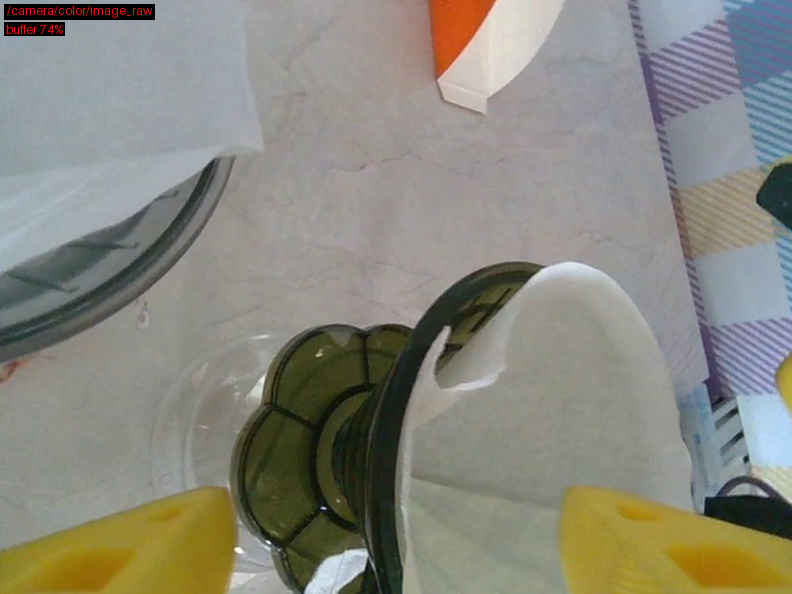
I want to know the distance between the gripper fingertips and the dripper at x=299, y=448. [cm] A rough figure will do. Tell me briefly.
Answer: That's about 7 centimetres.
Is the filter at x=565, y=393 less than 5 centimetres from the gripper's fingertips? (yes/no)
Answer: no
